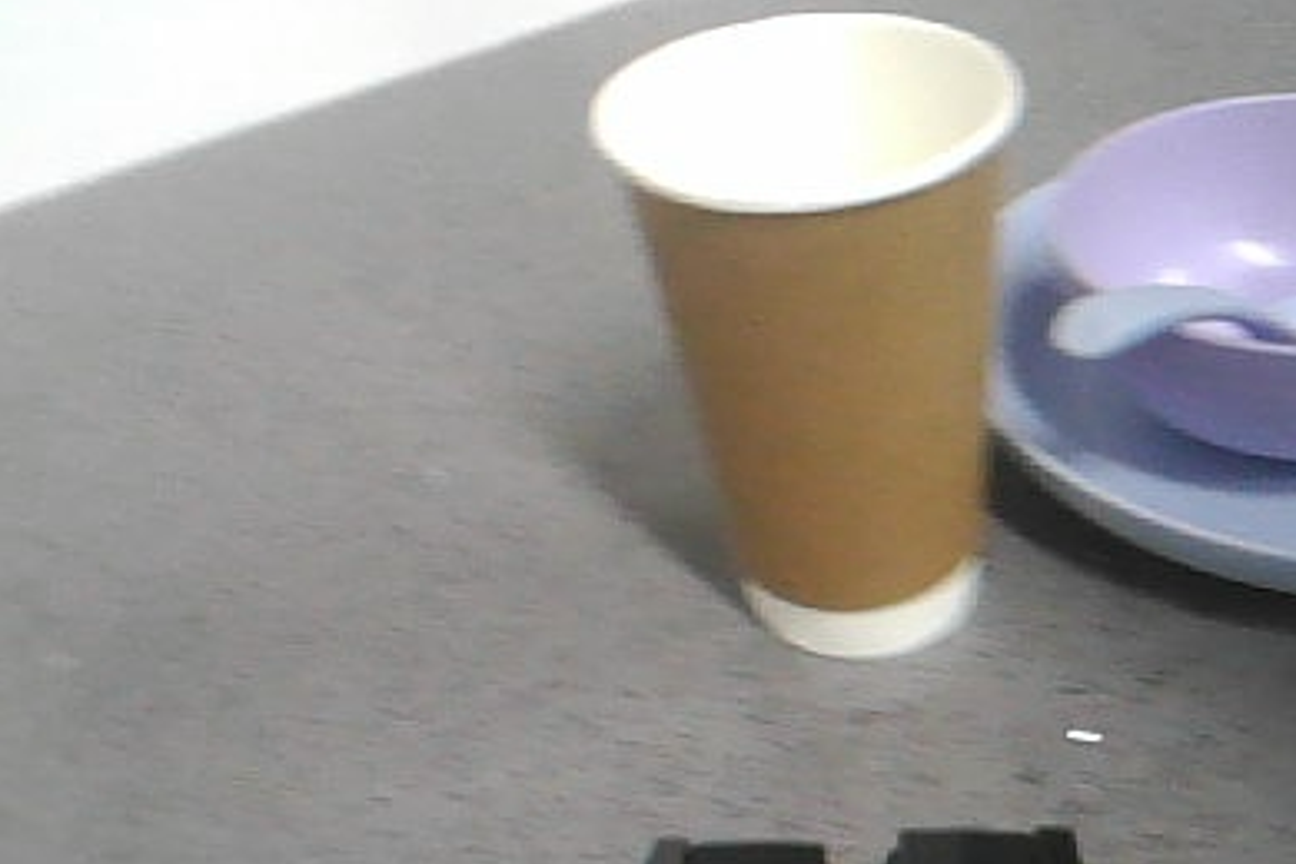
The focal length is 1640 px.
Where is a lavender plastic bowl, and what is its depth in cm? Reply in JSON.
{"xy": [1284, 204], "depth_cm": 48.8}
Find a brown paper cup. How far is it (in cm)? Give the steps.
Pixel: (805, 157)
Endpoints: (763, 619), (813, 16)
Size in the image = sqrt((813 - 763)^2 + (619 - 16)^2) = 605 px
Actual size: about 14.3 cm
Distance from the camera = focal length * actual size / size in the image = 1640 * 14.3 / 605 = 38.8 cm
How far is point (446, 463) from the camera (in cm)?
47.9
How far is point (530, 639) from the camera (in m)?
0.416
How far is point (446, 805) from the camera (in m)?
0.374
